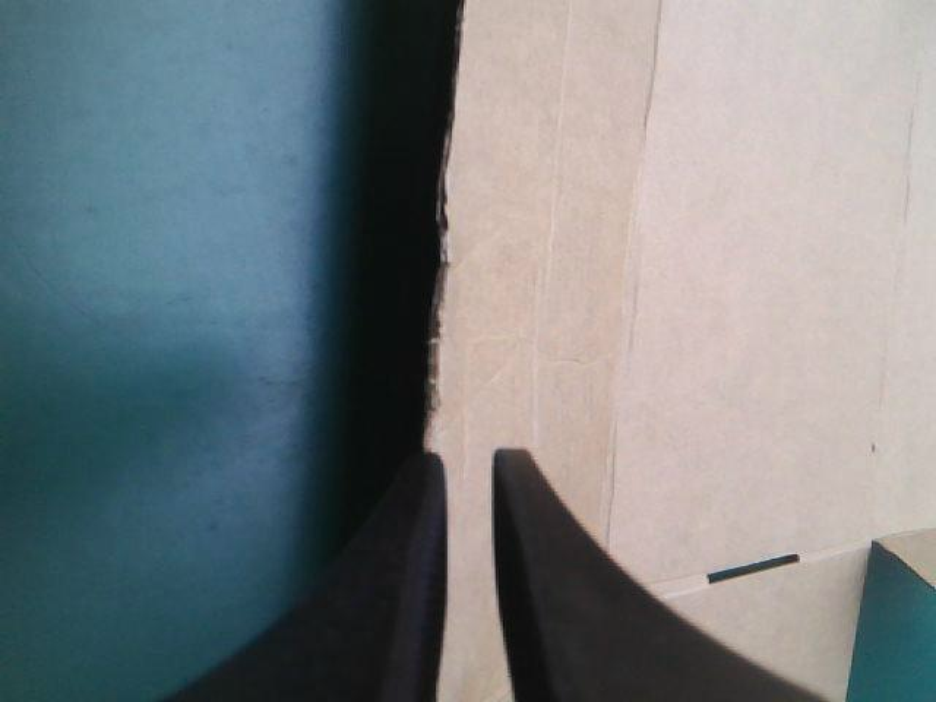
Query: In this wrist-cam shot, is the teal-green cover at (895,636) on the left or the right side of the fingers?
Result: Looks like right.
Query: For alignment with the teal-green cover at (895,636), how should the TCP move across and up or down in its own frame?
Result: Move the gripper 7.5 inches right and 6.9 inches down.
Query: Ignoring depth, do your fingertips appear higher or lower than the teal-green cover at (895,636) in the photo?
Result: The fingertips are higher in the photo.
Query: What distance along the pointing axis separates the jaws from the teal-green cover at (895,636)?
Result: About 5.8 inches along the axis.
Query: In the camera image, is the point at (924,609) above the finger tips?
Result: No.
